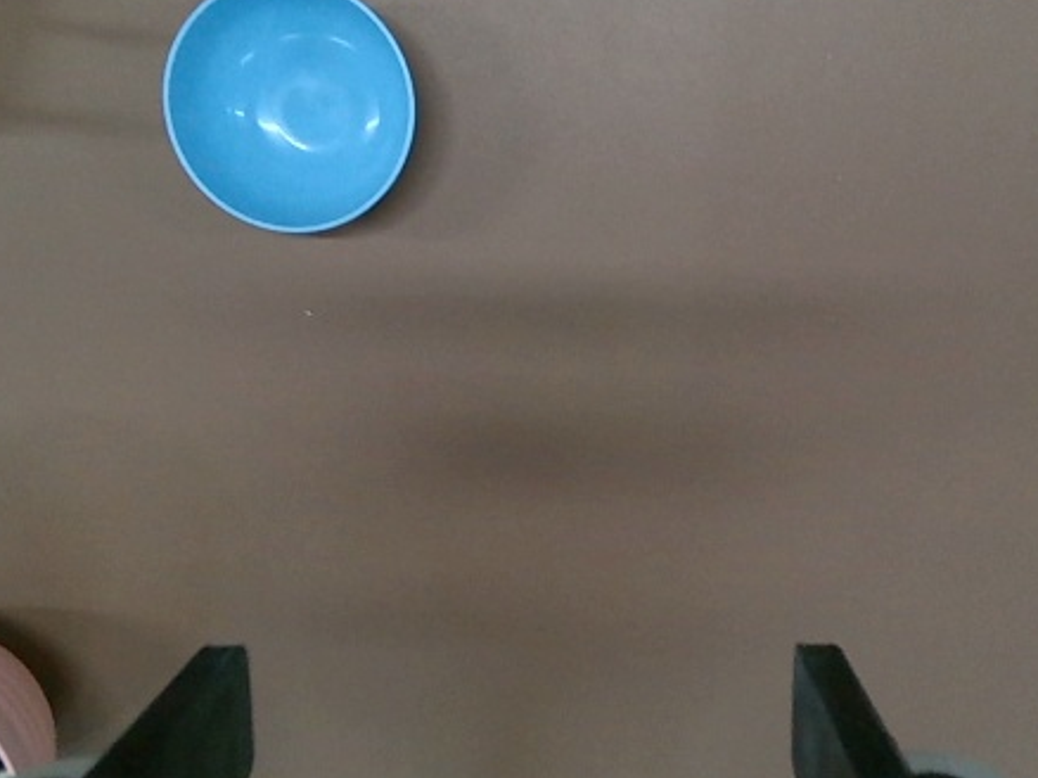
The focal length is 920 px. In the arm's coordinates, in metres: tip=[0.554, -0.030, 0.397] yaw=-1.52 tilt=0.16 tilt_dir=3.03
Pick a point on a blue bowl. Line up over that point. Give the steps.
Blue bowl: pixel (287, 81)
Where the gripper would land: (584, 254)
Offset right in the picture ≈ -0.169 m
Offset up in the picture ≈ 0.105 m
Picture right, in the arm's axes = (cos(yaw), sin(yaw)) = (cos(-1.52), sin(-1.52)) = (0.051, -0.999)
Picture up, in the arm's axes = (-sin(yaw), cos(yaw)) = (0.999, 0.051)
Move = offset right × picture right + offset up × picture up = -0.169 × (0.051, -0.999) + 0.105 × (0.999, 0.051) = (0.096, 0.174) m
Goal = tip + move = (0.554, -0.030) + (0.096, 0.174) = (0.650, 0.144) m
Distance to move = √(0.096² + 0.174²) = 0.199 m
Lined up before the move (within 0.02 m)? 0.199 ≥ 0.02, so no
